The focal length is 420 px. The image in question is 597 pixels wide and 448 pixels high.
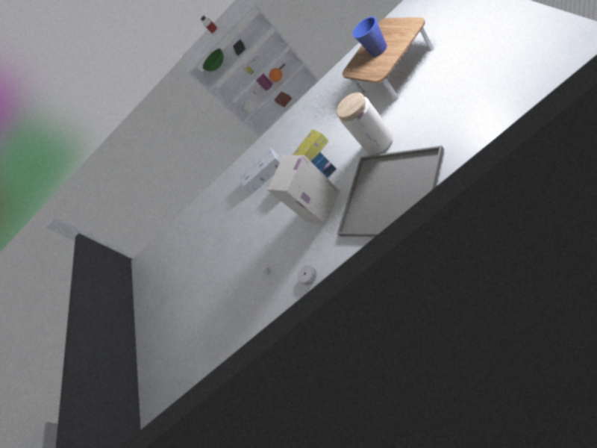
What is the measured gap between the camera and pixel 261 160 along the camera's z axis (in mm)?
1278

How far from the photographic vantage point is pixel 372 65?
3.563ft

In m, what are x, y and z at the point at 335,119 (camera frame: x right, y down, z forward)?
(0.106, -0.302, 1.223)

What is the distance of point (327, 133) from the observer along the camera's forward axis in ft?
3.98

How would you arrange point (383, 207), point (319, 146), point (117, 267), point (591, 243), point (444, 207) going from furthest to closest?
point (117, 267), point (319, 146), point (383, 207), point (591, 243), point (444, 207)

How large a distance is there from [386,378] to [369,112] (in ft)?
2.14

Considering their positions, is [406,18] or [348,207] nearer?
[348,207]

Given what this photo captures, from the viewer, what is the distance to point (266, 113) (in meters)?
2.86

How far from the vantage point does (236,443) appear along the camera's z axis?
0.45m

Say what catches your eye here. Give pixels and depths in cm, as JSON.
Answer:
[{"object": "box", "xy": [304, 189], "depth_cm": 97.7}, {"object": "gear", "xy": [307, 275], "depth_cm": 97.7}, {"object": "cup", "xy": [372, 38], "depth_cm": 104.3}]

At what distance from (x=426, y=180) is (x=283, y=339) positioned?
0.66 m

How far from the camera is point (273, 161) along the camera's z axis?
124.6 centimetres

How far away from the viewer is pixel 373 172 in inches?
40.30

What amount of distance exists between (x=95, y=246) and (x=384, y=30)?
1.15 m

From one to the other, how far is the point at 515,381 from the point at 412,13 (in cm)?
105.3

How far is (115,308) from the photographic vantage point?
1.33 meters

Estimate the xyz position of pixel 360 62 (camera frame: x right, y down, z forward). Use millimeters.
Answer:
(165, -428, 1125)

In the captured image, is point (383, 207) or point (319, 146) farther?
point (319, 146)
